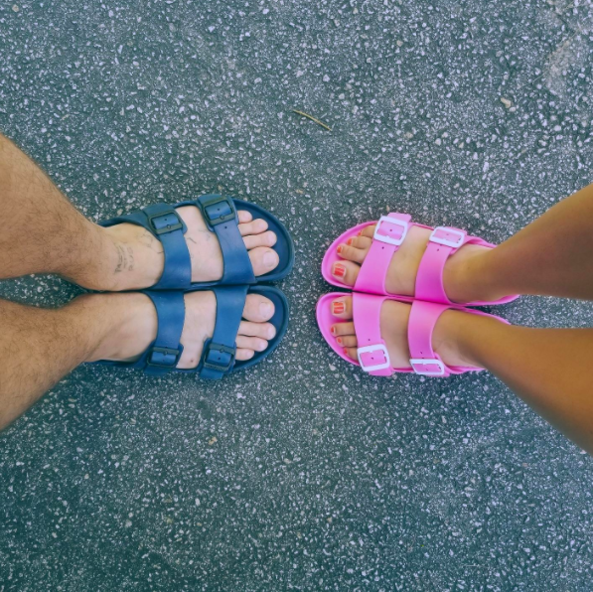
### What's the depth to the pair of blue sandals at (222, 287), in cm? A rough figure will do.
~96 cm.

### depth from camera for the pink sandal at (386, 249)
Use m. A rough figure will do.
~0.94 m.

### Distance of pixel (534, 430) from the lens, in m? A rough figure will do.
~0.99 m.

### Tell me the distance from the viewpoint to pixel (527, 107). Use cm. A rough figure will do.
~98 cm.

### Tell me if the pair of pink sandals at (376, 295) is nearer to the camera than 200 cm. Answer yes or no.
Yes.

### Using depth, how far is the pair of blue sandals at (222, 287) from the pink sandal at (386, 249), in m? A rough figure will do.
~0.23 m.

